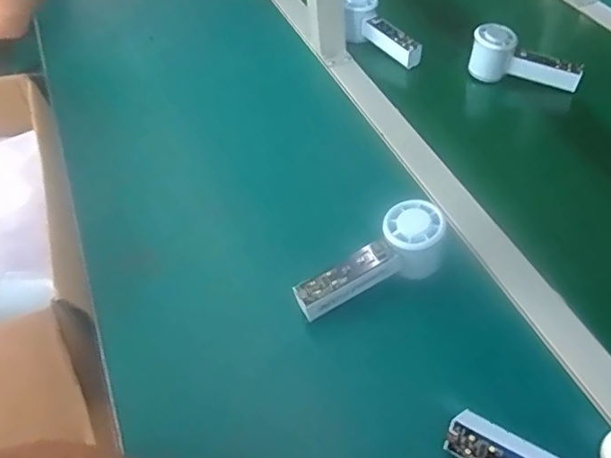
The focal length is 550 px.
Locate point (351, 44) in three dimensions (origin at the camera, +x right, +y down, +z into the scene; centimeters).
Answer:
(7.3, -27.5, 81.8)

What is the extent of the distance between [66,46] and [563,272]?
1.009m

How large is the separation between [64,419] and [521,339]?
0.412 meters

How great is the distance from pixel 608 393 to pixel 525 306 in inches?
4.37

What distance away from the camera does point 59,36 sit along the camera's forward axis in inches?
35.82

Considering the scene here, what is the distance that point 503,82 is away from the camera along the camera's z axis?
28.91 inches

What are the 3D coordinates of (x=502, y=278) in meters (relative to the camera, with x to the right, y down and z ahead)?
(0.208, 0.052, 0.551)

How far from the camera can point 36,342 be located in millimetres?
505

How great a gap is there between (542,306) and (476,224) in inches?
4.41

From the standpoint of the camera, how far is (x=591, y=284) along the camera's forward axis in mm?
1088

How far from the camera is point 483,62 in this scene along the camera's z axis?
721mm

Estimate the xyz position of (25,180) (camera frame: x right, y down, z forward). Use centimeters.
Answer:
(-33.8, -6.1, 75.2)

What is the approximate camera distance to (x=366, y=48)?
0.814 m

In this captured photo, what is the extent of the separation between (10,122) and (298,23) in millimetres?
421

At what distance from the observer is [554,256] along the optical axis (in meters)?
1.141

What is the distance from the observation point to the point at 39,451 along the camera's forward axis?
40.1cm

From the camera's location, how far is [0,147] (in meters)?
0.764
